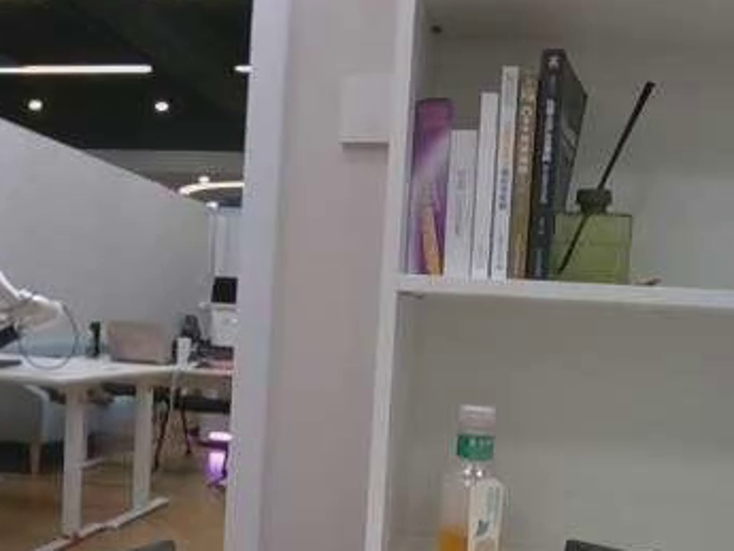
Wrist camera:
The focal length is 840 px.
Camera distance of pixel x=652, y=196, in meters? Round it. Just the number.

1.11

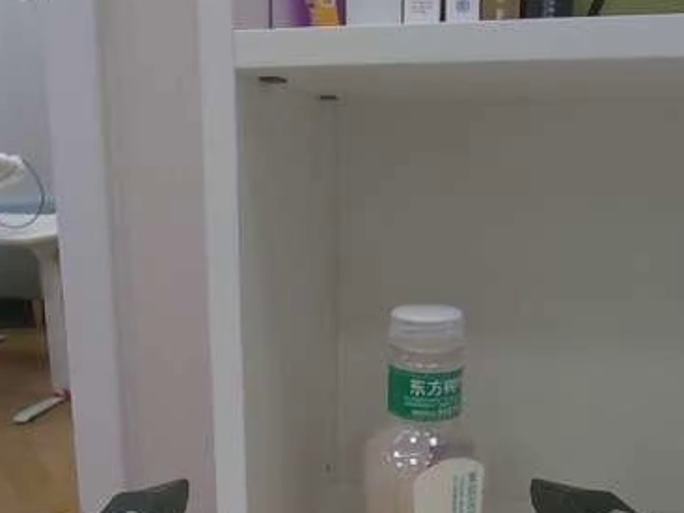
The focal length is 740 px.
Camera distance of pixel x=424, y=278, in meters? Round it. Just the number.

0.60

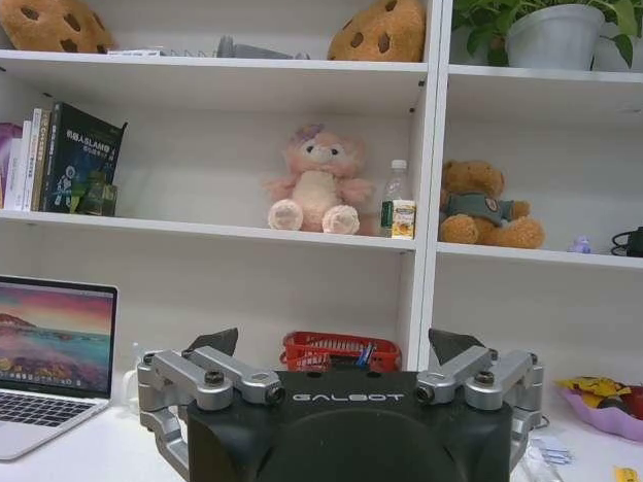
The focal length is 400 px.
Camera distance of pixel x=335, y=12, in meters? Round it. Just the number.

1.03

